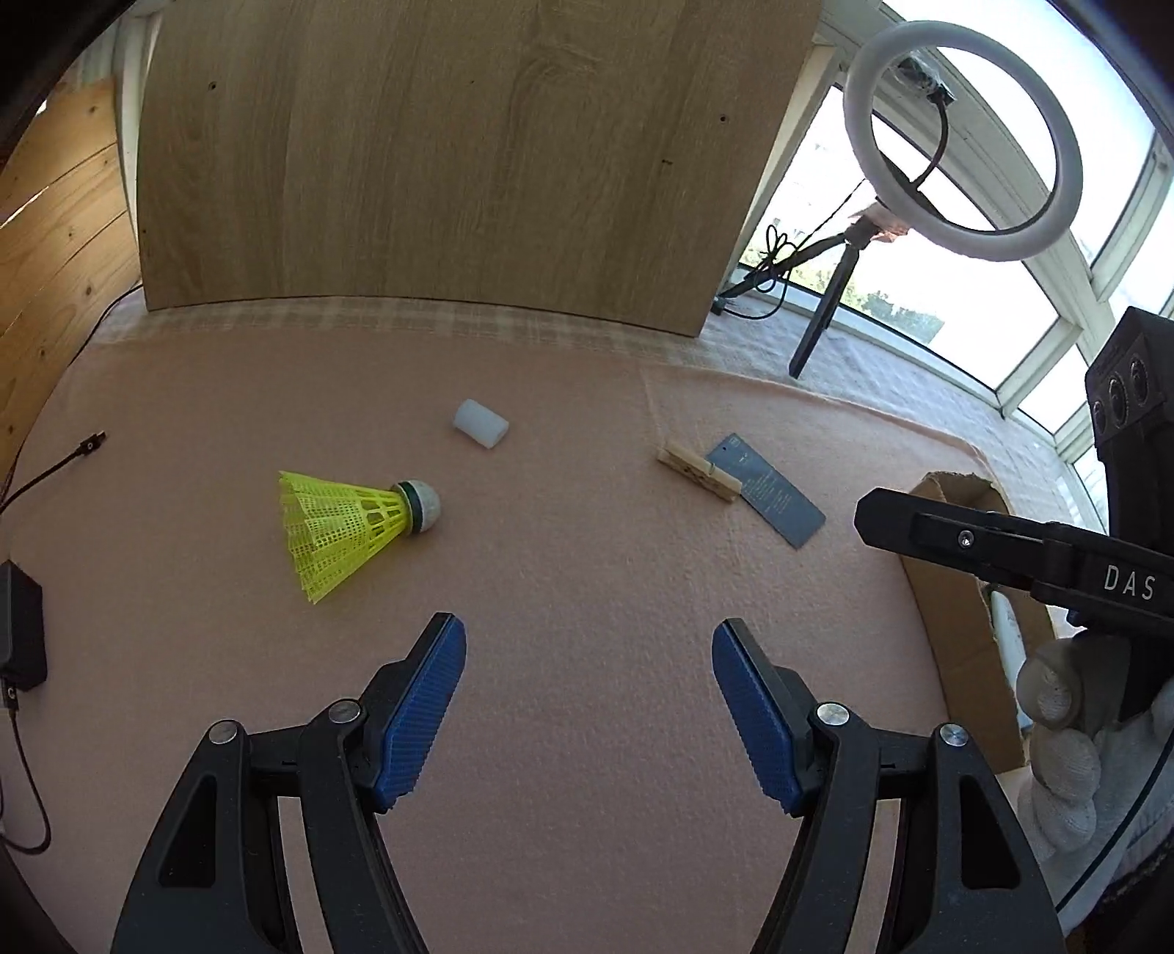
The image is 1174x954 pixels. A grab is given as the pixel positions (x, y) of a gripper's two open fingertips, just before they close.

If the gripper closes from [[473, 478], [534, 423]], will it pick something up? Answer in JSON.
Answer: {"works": false, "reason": "slips"}

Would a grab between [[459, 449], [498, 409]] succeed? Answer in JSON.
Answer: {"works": true}

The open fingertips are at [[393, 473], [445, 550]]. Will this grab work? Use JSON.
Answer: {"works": true}

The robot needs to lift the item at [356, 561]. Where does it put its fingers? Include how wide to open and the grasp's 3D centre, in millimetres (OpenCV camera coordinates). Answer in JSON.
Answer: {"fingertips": [[308, 464], [411, 569]], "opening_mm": 81, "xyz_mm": [-109, 6, 189]}

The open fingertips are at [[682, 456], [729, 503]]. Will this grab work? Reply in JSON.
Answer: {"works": false, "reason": "too_narrow"}

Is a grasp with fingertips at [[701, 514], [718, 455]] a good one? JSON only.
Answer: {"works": true}

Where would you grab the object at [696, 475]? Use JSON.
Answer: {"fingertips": [[672, 496], [704, 446]]}

